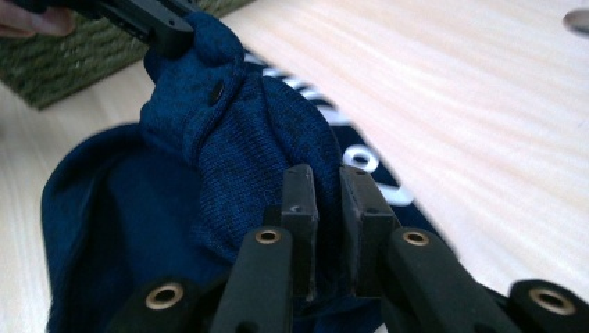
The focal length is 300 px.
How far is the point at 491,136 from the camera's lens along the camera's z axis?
0.211 meters

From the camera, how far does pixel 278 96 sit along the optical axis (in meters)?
0.110

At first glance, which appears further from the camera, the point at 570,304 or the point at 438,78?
the point at 438,78

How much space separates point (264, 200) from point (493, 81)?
23.5cm

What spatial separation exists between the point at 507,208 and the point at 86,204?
26.2 centimetres

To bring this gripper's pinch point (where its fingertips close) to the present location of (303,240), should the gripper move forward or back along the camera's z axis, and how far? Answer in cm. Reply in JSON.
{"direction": "back", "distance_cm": 4.1}

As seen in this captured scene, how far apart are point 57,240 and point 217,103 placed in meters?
0.155

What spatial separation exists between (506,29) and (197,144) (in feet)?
0.991

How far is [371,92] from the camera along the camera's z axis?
9.70 inches

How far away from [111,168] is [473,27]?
32.9 centimetres

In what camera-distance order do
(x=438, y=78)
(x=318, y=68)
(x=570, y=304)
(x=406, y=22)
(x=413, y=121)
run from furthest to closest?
1. (x=406, y=22)
2. (x=318, y=68)
3. (x=438, y=78)
4. (x=413, y=121)
5. (x=570, y=304)

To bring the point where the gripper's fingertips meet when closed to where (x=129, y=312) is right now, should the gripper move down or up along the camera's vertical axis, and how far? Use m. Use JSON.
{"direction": "down", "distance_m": 0.019}

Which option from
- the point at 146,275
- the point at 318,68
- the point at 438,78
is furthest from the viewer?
the point at 318,68

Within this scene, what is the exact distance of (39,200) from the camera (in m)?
0.227

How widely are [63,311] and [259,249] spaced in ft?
0.539

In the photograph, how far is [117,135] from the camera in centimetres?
21.6

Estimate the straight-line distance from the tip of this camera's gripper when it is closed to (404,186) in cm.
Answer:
10.6

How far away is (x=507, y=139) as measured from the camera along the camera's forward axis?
0.208 metres

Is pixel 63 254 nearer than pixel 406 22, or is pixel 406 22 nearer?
pixel 63 254

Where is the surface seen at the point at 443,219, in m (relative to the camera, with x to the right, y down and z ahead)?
(0.091, 0.033, 0.182)

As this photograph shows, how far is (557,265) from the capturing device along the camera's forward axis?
0.162m

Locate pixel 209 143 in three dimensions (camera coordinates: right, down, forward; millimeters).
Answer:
(-31, -8, 110)

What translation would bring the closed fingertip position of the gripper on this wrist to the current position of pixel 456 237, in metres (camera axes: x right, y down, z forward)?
(0.086, 0.036, 0.064)

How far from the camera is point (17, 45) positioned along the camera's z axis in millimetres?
242

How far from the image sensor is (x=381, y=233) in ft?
0.233

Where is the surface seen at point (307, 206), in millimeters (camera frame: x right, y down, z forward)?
(3, 10, 73)

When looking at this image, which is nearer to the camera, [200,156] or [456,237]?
[200,156]
